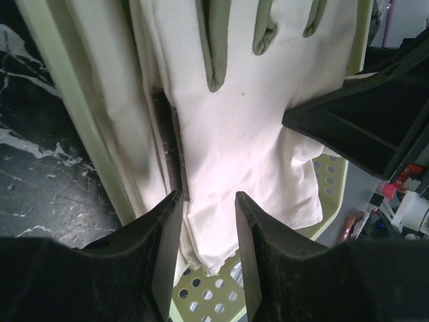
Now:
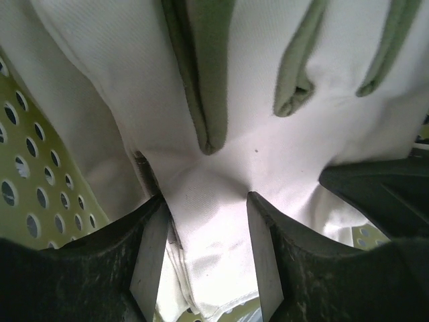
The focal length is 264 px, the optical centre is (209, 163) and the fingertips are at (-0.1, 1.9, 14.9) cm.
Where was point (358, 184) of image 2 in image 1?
[311, 116]
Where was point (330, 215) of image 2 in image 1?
[294, 150]
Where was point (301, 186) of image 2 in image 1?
[271, 129]
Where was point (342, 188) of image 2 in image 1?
[300, 123]
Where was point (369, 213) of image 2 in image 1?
[323, 139]
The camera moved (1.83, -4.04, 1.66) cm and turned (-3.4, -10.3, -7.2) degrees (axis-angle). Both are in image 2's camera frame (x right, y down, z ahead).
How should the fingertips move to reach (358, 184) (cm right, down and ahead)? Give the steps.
In image 1: (311, 116)
Lens distortion: small
Corrected for the turn = (311, 116) rotated by (3.4, 10.3, 7.2) degrees = (379, 112)
Shift in y = 112 - 184 = -72 px
Pixels from centre = 112 - 163 = -51 px
Depth = (focal length * move down - pixels from centre * move ahead) / shift = (264 * (-4.04) - (-51) * 1.66) / (-72) = (-1066.56 - (-84.66)) / (-72) = -981.9 / (-72) = 13.6 cm
Right of the camera ~ 7.8 cm
Down from the camera ~ 1.1 cm
Offset = (right, down, depth) - fingertips = (7.8, 1.1, 13.6) - (-0.1, 1.9, 14.9) = (7.9, -0.8, -1.3) cm
Would closing now pinch that exact spot? no
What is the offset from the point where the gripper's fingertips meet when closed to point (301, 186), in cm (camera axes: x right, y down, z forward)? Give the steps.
In image 1: (271, 129)
Lens distortion: small
Corrected for the turn = (271, 129) rotated by (3.4, 10.3, 7.2) degrees = (330, 122)
Shift in y = 122 - 186 = -64 px
Pixels from centre = 122 - 163 = -41 px
Depth = (focal length * move down - pixels from centre * move ahead) / shift = (264 * (-4.04) - (-41) * 1.66) / (-64) = (-1066.56 - (-68.06)) / (-64) = -998.5 / (-64) = 15.6 cm
Right of the camera = (x - centre x) * depth / focal length = (301 - 209) * 15.6 / 264 = 5.4 cm
Down from the camera = (y - centre y) * depth / focal length = (186 - 163) * 15.6 / 264 = 1.4 cm
Offset = (right, down, depth) - fingertips = (5.4, 1.4, 15.6) - (-0.1, 1.9, 14.9) = (5.5, -0.5, 0.7) cm
Would closing now pinch that exact spot? no
